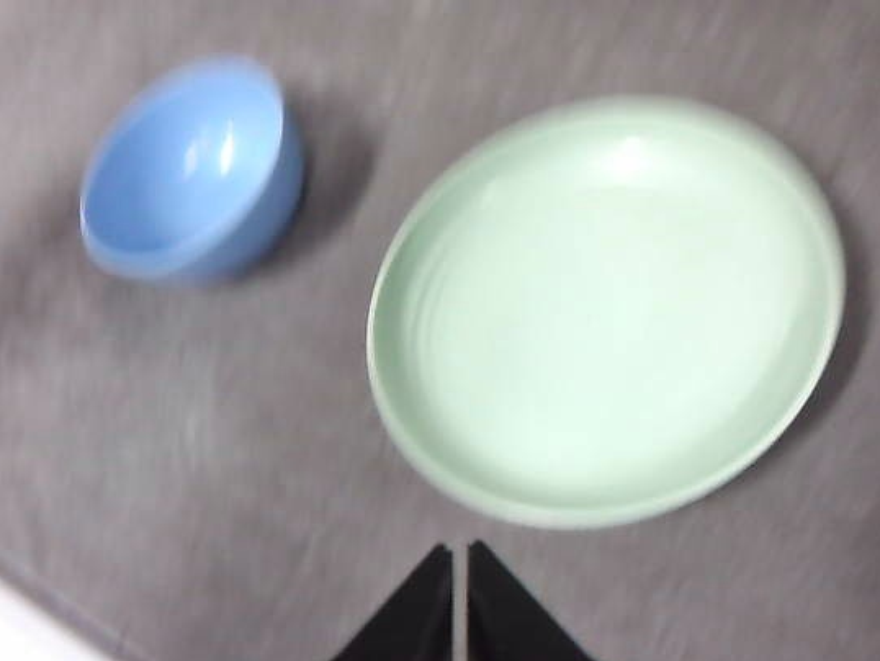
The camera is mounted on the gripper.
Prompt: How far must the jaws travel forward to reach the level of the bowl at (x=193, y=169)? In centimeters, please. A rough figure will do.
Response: 38cm.

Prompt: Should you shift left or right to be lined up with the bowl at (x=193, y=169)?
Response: Left.

